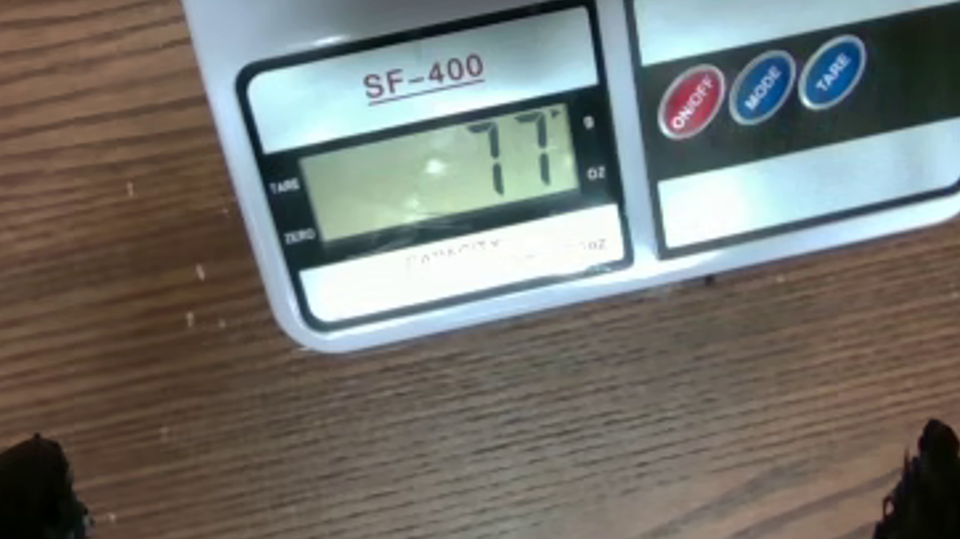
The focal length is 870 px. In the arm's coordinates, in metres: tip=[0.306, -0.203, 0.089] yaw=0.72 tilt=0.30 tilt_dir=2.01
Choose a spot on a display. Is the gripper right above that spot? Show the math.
Display: pixel (478, 163)
Spot straight below the gripper: (464, 284)
Offset right in the picture ~ 0.003 m
Offset up in the picture ~ 0.026 m
Picture right, in the arm's axes = (cos(yaw), sin(yaw)) = (cos(0.72), sin(0.72)) = (0.752, 0.659)
Picture up, in the arm's axes = (-sin(yaw), cos(yaw)) = (-0.659, 0.752)
Move = offset right * picture right + offset up * picture up = 0.003 * (0.752, 0.659) + 0.026 * (-0.659, 0.752) = (-0.015, 0.022) m
New position = tip + move = (0.306, -0.203) + (-0.015, 0.022) = (0.291, -0.181) m
Length of the move = sqrt((-0.015)**2 + 0.022**2) = 0.027 m
Lined up (within 0.02 m)? 0.027 >= 0.02, so no
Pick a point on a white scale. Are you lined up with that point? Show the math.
White scale: pixel (531, 134)
Spot straight below the gripper: (464, 284)
Offset right in the picture ~ 0.012 m
Offset up in the picture ~ 0.032 m
Picture right, in the arm's axes = (cos(yaw), sin(yaw)) = (cos(0.72), sin(0.72)) = (0.752, 0.659)
Picture up, in the arm's axes = (-sin(yaw), cos(yaw)) = (-0.659, 0.752)
Move = offset right * picture right + offset up * picture up = 0.012 * (0.752, 0.659) + 0.032 * (-0.659, 0.752) = (-0.012, 0.032) m
New position = tip + move = (0.306, -0.203) + (-0.012, 0.032) = (0.294, -0.171) m
Length of the move = sqrt((-0.012)**2 + 0.032**2) = 0.034 m
Lined up (within 0.02 m)? 0.034 >= 0.02, so no
